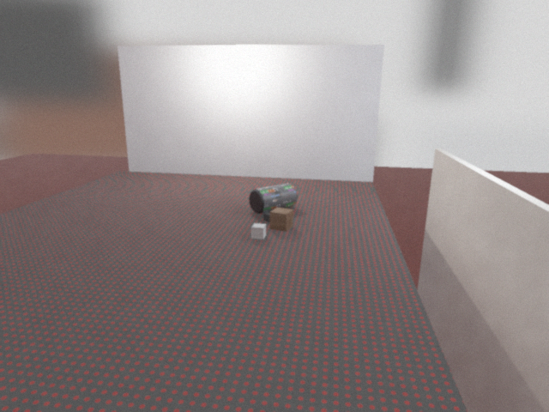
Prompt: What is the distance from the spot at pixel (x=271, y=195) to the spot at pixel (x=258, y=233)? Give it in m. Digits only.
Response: 0.19

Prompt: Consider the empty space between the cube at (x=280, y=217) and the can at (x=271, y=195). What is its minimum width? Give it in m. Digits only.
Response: 0.07

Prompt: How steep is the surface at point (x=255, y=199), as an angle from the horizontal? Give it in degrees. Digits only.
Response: 90

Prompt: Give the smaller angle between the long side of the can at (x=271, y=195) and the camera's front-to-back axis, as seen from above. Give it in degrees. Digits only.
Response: 51

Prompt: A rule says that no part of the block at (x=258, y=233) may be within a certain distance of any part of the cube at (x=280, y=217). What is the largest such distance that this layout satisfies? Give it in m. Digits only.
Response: 0.04

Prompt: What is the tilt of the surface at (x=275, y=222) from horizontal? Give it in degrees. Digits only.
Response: 90

